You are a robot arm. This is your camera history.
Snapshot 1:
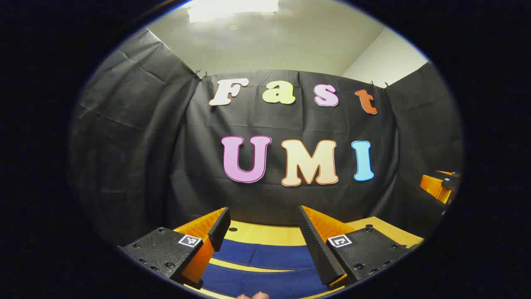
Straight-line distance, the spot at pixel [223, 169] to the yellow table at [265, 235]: 19.7 inches.
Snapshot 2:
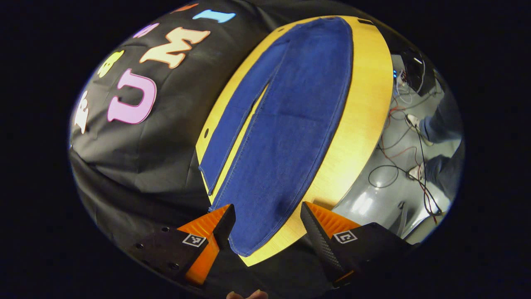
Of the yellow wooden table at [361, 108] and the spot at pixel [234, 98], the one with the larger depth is the spot at pixel [234, 98].
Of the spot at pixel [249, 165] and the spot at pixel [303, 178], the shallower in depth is the spot at pixel [303, 178].
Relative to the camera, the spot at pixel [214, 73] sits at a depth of 23.0 inches.
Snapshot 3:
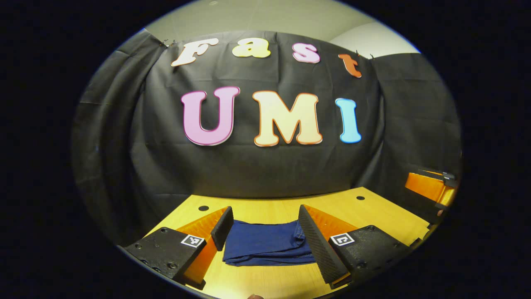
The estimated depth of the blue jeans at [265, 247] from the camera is 10.6 inches.
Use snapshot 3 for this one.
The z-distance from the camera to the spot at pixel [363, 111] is 23.2 inches.
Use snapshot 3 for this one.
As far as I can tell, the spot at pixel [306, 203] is 21.4 inches from the camera.
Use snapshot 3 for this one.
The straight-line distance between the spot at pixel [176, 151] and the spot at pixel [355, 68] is 46.7 inches.
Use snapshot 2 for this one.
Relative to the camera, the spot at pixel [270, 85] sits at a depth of 12.2 inches.
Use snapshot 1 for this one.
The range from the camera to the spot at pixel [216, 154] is 31.0 inches.
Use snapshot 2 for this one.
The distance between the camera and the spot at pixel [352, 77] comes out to 5.9 inches.
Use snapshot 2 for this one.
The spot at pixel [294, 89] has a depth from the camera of 9.6 inches.
